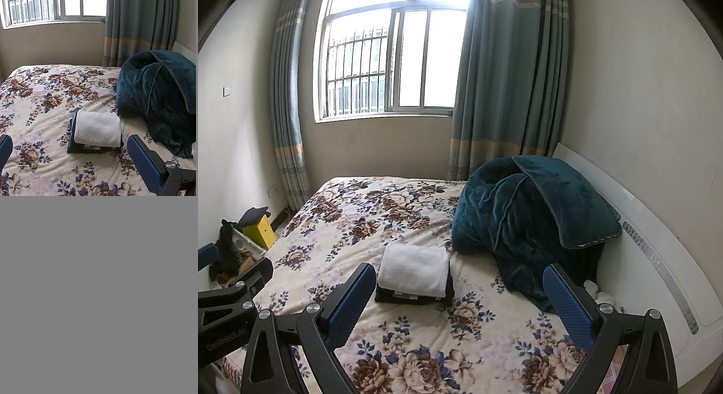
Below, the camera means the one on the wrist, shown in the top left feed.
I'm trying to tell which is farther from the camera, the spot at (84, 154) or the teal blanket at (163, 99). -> the teal blanket at (163, 99)
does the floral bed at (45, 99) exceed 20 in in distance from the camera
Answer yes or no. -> yes
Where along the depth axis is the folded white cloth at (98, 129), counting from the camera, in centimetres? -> 71.8 cm
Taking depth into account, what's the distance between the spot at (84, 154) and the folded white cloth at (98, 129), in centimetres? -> 15.1 cm
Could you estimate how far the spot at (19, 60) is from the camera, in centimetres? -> 157.5 cm
